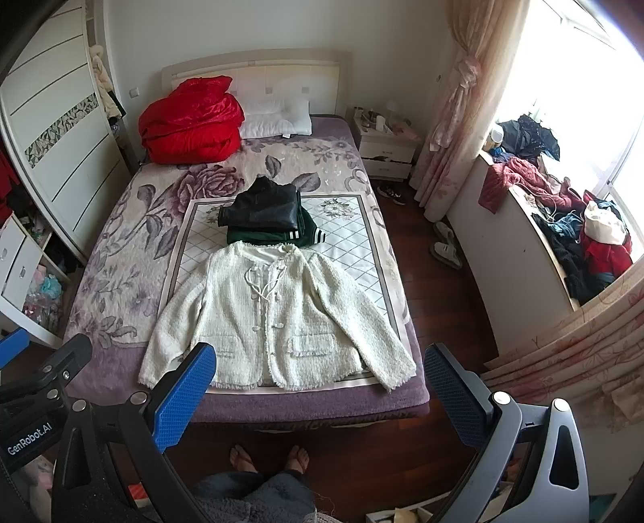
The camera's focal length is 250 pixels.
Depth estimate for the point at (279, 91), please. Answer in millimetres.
Maybe 1622 millimetres.
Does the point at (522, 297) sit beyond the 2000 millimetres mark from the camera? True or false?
false
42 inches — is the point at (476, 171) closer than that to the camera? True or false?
false
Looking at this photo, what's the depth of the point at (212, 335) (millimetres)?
Roughly 714 millimetres.
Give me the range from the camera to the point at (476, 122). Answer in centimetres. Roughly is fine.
That's 121 centimetres.
